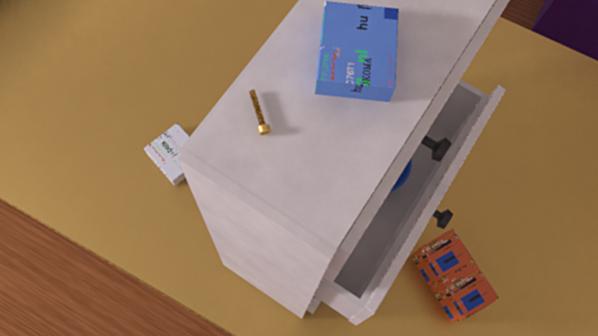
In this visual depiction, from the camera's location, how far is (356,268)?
81.4cm

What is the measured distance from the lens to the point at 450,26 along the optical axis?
565mm

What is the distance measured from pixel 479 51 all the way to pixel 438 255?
0.45 meters

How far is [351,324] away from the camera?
964mm

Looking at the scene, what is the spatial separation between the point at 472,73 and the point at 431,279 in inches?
16.76

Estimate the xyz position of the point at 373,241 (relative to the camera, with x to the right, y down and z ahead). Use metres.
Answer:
(0.107, 0.105, 0.828)

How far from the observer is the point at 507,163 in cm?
107.3

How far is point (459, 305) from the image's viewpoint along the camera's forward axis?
0.91 m

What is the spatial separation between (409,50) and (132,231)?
2.088 ft

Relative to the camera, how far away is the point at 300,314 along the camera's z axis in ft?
3.01

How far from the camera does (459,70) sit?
22.14 inches

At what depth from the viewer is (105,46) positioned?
112.2 centimetres

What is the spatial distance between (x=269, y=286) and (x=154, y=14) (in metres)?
0.62

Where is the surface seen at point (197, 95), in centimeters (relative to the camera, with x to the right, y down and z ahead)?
(-19.3, -13.7, 109.4)

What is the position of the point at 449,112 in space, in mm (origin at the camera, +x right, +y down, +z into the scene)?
(222, -81, 852)

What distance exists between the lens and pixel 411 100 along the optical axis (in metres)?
0.54
